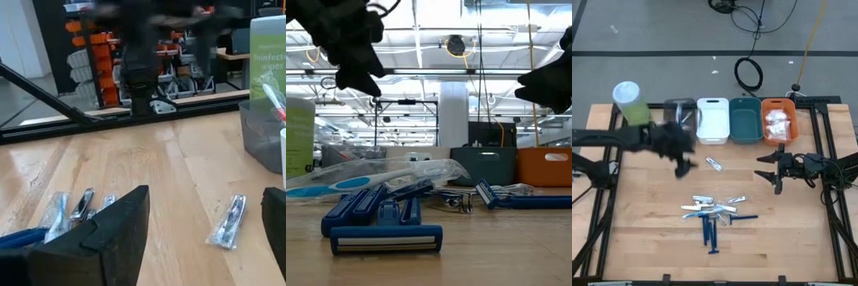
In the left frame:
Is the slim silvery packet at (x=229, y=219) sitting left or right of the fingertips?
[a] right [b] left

a

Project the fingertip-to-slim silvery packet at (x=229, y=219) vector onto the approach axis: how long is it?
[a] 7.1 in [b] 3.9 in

a

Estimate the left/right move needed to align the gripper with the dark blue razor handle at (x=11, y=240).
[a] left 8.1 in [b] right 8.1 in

a

